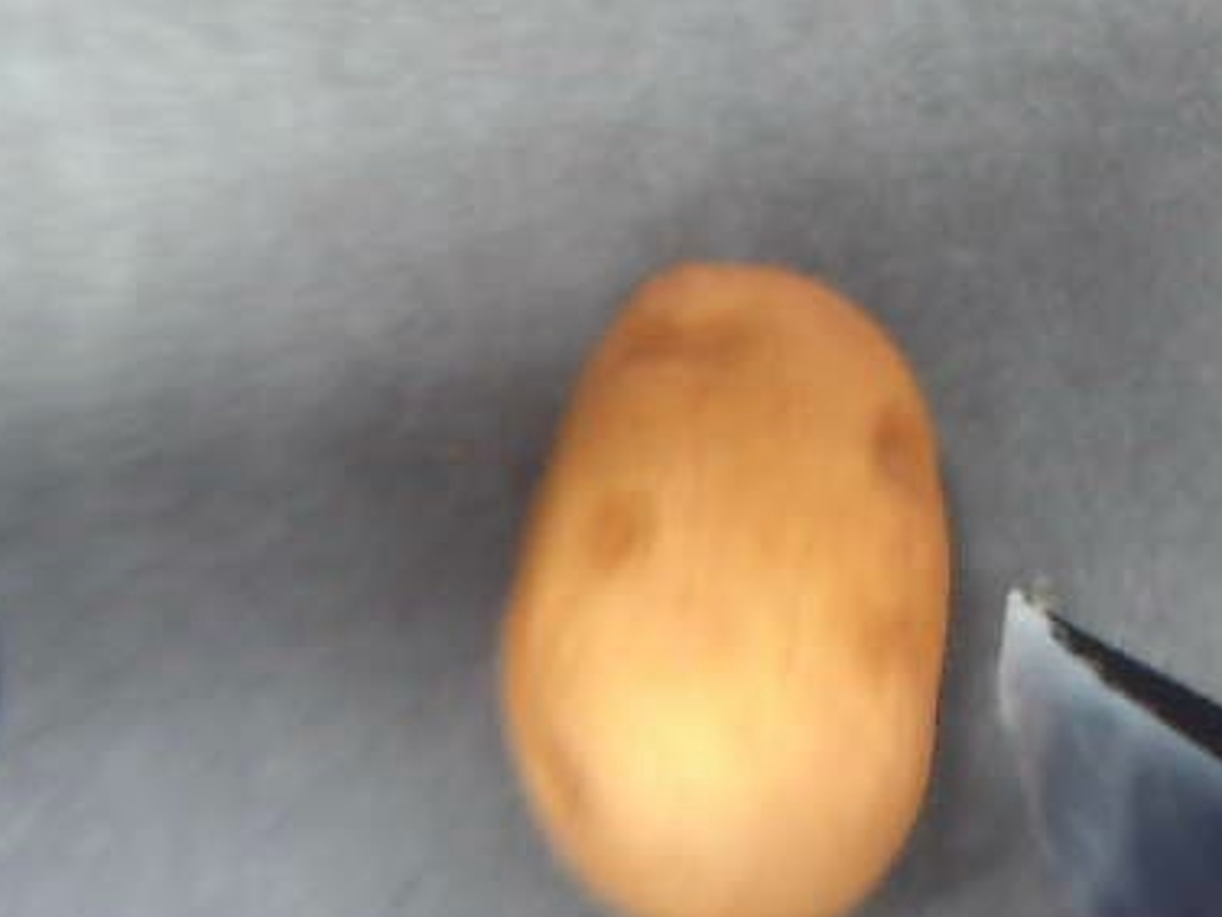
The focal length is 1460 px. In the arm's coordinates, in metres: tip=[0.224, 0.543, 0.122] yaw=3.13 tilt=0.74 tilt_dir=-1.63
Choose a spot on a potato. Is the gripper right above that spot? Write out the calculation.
Potato: at (729, 612)
Where the gripper would land: (488, 759)
Offset right in the picture ≈ 0.029 m
Offset up in the picture ≈ 0.013 m
Picture right, in the arm's axes = (cos(yaw), sin(yaw)) = (cos(3.13), sin(3.13)) = (-1.000, 0.012)
Picture up, in the arm's axes = (-sin(yaw), cos(yaw)) = (-0.012, -1.000)
Move = offset right × picture right + offset up × picture up = 0.029 × (-1.000, 0.012) + 0.013 × (-0.012, -1.000) = (-0.029, -0.013) m
Target = tip + move = (0.224, 0.543) + (-0.029, -0.013) = (0.195, 0.530) m
Distance to move = √((-0.029)² + (-0.013)²) = 0.032 m
Lined up (within 0.02 m)? 0.032 ≥ 0.02, so no
